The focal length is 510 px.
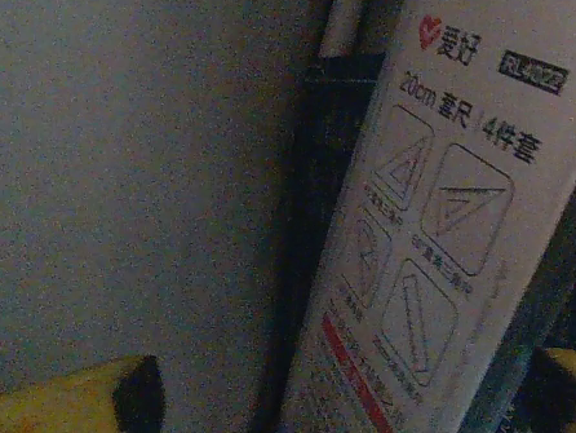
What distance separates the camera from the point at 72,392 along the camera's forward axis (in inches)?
3.15

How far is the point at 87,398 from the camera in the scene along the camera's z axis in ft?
0.256

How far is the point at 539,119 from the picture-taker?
8.0cm

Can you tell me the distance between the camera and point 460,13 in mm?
97

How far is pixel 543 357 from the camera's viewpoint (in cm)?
8.5

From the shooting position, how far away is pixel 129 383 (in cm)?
8.4

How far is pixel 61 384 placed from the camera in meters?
0.083
